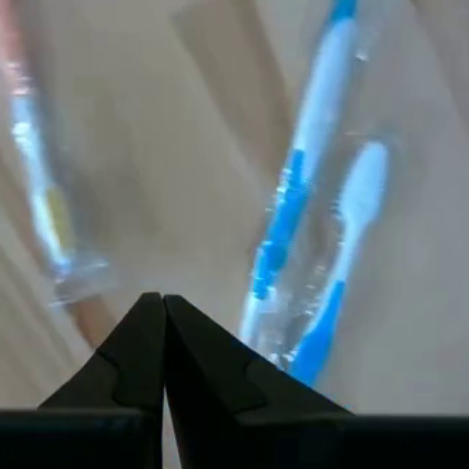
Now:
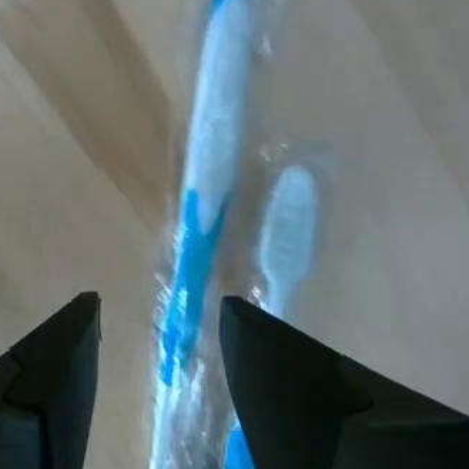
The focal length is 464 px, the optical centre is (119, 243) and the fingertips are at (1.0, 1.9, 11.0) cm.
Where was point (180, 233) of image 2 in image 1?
[286, 180]
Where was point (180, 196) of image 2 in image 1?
[287, 153]
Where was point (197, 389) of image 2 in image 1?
[281, 300]
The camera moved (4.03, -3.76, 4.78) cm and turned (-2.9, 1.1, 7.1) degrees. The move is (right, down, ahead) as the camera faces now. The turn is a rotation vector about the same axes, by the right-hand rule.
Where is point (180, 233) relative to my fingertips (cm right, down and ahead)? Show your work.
Match in image 1: (286, 180)
Lens distortion: small
With the camera's turn undone = (286, 180) rotated by (2.9, -1.1, -7.1) degrees = (267, 137)
Parallax in y = 137 - 233 = -96 px
Pixels from centre = 137 - 243 = -106 px
Depth = (focal length · move down - pixels from centre · move ahead) / parallax = (464 · (-3.76) - (-106) · 4.78) / (-96) = (-1744.64 - (-506.68)) / (-96) = -1237.96 / (-96) = 12.9 cm
Right of the camera = (x - centre x) · depth / focal length = (180 - 119) · 12.9 / 464 = 1.7 cm
Down from the camera = (y - centre y) · depth / focal length = (233 - 243) · 12.9 / 464 = -0.3 cm
Offset = (right, down, depth) - fingertips = (1.7, -0.3, 12.9) - (1.0, 1.9, 11.0) = (0.7, -2.2, 1.9) cm
Would the fingertips close on that exact spot? no
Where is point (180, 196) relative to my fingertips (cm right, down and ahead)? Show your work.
Match in image 1: (287, 153)
Lens distortion: small
With the camera's turn undone = (287, 153) rotated by (2.9, -1.1, -7.1) degrees = (265, 109)
Parallax in y = 109 - 196 = -87 px
Pixels from centre = 109 - 243 = -134 px
Depth = (focal length · move down - pixels from centre · move ahead) / parallax = (464 · (-3.76) - (-134) · 4.78) / (-87) = (-1744.64 - (-640.52)) / (-87) = -1104.12 / (-87) = 12.7 cm
Right of the camera = (x - centre x) · depth / focal length = (180 - 119) · 12.7 / 464 = 1.7 cm
Down from the camera = (y - centre y) · depth / focal length = (196 - 243) · 12.7 / 464 = -1.3 cm
Offset = (right, down, depth) - fingertips = (1.7, -1.3, 12.7) - (1.0, 1.9, 11.0) = (0.7, -3.2, 1.7) cm
Would the fingertips close on that exact spot? no
